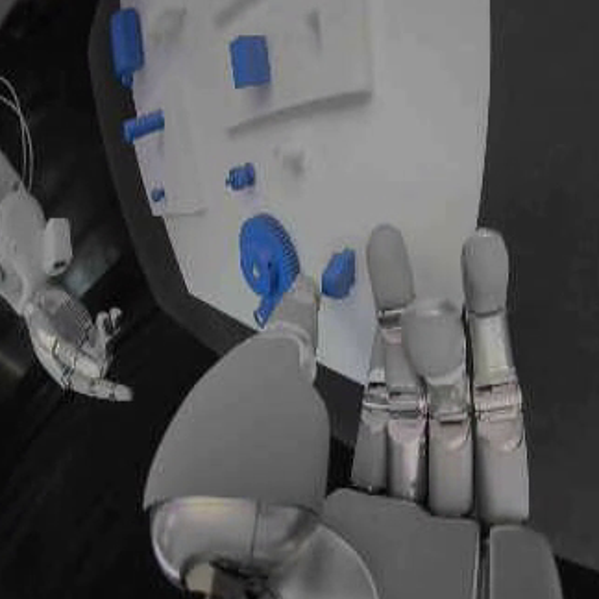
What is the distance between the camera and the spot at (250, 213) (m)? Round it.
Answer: 0.20
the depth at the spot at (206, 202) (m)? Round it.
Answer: 0.24
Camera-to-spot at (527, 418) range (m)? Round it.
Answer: 0.11
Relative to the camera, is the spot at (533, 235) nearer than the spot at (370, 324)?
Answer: yes
